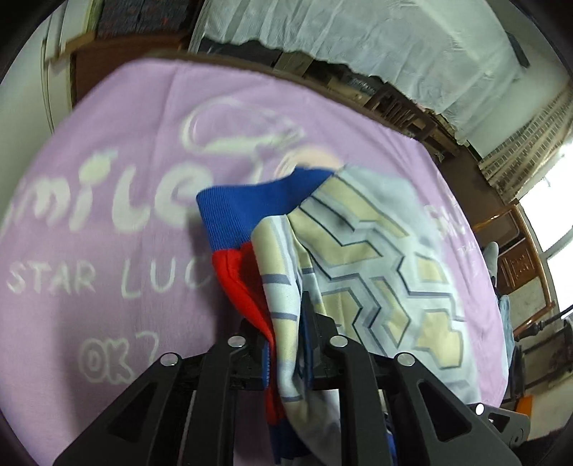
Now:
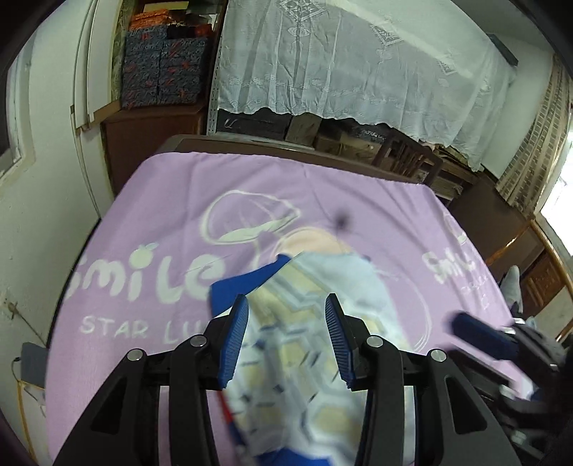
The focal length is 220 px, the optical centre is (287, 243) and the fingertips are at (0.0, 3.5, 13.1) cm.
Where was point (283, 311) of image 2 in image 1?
[327, 245]
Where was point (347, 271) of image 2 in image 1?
[405, 197]
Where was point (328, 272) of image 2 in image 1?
[386, 195]
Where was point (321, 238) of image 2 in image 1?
[334, 161]
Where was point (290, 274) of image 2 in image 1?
[337, 191]
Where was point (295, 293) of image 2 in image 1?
[346, 219]
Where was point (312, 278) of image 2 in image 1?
[366, 200]
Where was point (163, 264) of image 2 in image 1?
[124, 176]
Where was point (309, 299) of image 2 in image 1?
[363, 229]
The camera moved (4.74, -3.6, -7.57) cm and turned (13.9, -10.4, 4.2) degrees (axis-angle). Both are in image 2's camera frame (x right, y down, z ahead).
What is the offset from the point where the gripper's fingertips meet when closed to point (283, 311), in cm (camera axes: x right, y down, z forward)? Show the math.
In image 1: (327, 245)
Lens distortion: small
With the camera's turn undone = (327, 245) rotated by (-13.9, 10.4, -4.2) degrees = (374, 296)
Parallax in x = 374 - 283 = 91 px
Pixels from centre = 374 - 287 = 87 px
Depth = (focal length * move right - pixels from centre * move ahead) / parallax = (220 * 4.74 - 87 * (-7.57)) / 91 = (1042.8 - (-658.59)) / 91 = 1701.39 / 91 = 18.7 cm
Right of the camera = (x - centre x) * depth / focal length = (283 - 287) * 18.7 / 220 = -0.3 cm
Down from the camera = (y - centre y) * depth / focal length = (311 - 243) * 18.7 / 220 = 5.8 cm
Offset = (right, down, depth) - fingertips = (-0.3, 5.8, 18.7) - (0.0, 3.5, 13.1) = (-0.3, 2.3, 5.6) cm
Between the fingers? no
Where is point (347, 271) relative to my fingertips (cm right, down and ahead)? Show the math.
In image 1: (405, 197)
Lens distortion: noticeable, but triangulation still works here
With the camera's turn undone = (405, 197) rotated by (-13.9, 10.4, -4.2) degrees = (456, 238)
Parallax in x = 456 - 347 = 109 px
Pixels from centre = 456 - 287 = 169 px
Depth = (focal length * move right - pixels from centre * move ahead) / parallax = (220 * 4.74 - 169 * (-7.57)) / 109 = (1042.8 - (-1279.33)) / 109 = 2322.13 / 109 = 21.3 cm
Right of the camera = (x - centre x) * depth / focal length = (347 - 287) * 21.3 / 220 = 5.8 cm
Down from the camera = (y - centre y) * depth / focal length = (271 - 243) * 21.3 / 220 = 2.7 cm
Offset = (right, down, depth) - fingertips = (5.8, 2.7, 21.3) - (0.0, 3.5, 13.1) = (5.8, -0.8, 8.2) cm
Between the fingers? no
